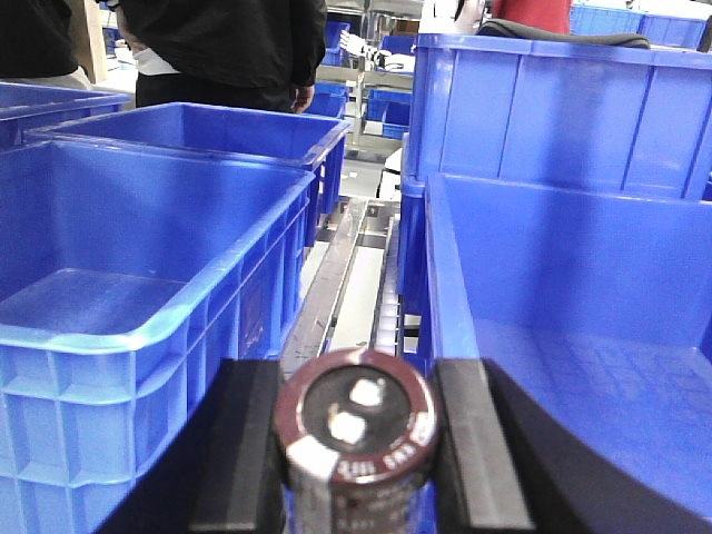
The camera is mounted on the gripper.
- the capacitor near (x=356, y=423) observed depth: 3.6 inches.
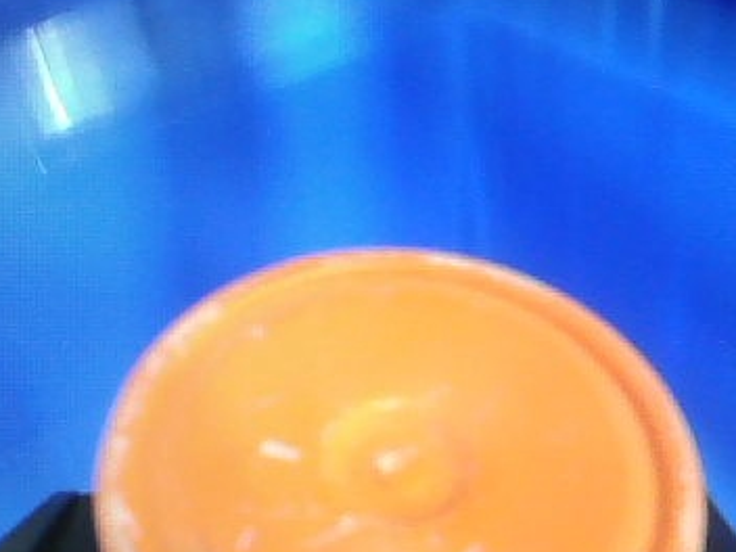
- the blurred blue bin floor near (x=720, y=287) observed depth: 14.3 inches.
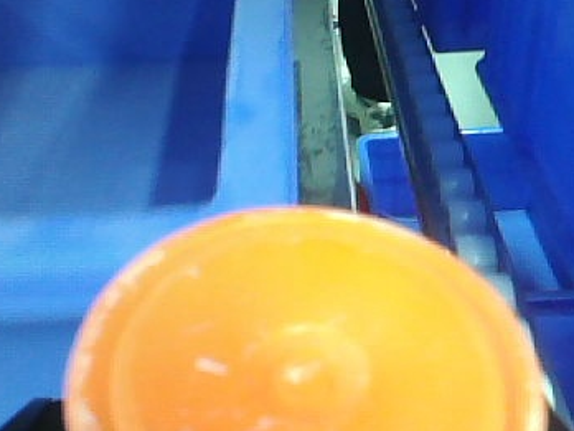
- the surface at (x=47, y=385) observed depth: 7.7 inches.
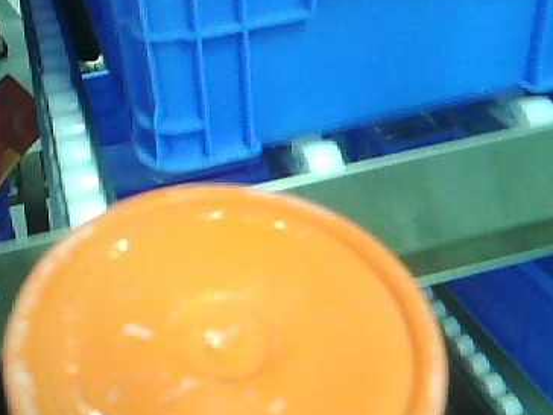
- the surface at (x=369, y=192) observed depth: 16.8 inches.
